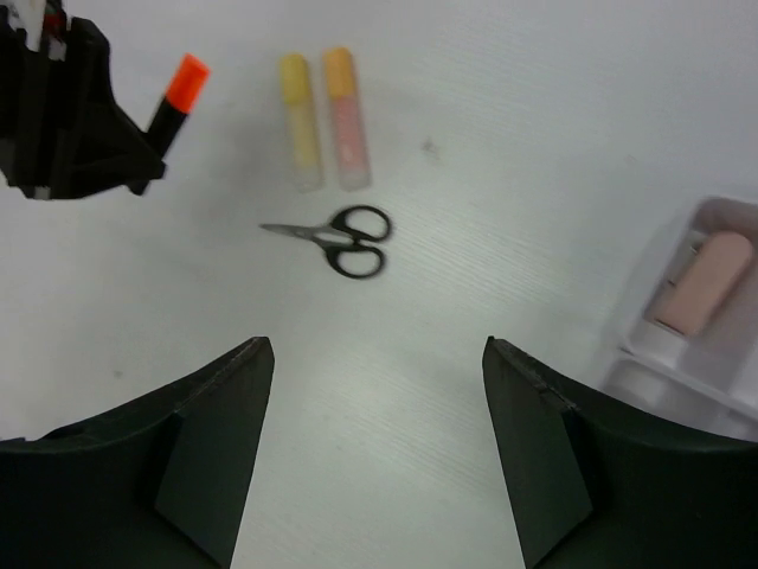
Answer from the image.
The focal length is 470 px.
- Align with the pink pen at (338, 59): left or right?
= left
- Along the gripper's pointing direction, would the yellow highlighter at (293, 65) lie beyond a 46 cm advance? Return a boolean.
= false
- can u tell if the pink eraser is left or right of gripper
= right
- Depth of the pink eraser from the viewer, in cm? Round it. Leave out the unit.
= 27
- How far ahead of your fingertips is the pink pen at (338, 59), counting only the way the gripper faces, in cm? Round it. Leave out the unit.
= 30
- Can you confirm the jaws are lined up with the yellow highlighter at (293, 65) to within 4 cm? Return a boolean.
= false
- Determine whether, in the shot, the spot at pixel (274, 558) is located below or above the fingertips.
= below
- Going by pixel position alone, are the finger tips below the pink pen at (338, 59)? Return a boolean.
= true
